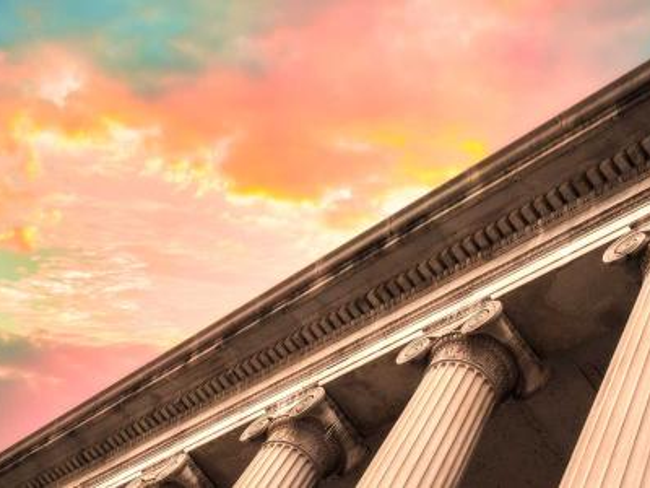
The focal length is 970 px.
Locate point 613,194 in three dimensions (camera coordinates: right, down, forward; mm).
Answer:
(4968, -854, 16501)

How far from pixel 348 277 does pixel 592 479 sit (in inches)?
398

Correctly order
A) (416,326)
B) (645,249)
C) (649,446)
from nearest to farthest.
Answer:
(649,446) < (645,249) < (416,326)

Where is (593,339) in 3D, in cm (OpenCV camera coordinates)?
(478, 169, 1704)

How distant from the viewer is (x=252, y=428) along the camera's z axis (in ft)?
67.5

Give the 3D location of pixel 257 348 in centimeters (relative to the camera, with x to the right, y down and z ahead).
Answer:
(-156, 243, 2268)

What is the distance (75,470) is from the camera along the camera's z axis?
88.9 ft

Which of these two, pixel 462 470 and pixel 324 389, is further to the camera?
pixel 324 389

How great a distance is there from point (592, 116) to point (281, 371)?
9.08 metres

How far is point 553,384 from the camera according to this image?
18.6 meters

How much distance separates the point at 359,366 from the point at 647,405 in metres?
8.19

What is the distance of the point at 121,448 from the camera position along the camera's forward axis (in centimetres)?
2577

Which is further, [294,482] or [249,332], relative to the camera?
[249,332]

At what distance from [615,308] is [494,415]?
4304 millimetres

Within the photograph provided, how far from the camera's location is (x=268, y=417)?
66.9 feet

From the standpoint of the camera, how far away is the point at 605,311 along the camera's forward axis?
16401 millimetres

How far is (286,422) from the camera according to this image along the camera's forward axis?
1962 centimetres

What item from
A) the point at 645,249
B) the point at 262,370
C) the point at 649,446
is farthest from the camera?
the point at 262,370

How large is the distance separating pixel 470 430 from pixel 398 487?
5.92ft

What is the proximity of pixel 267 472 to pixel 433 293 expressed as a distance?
4685 mm

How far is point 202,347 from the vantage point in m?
23.7

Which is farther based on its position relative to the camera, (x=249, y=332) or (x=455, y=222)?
(x=249, y=332)

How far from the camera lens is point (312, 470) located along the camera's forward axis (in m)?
19.1
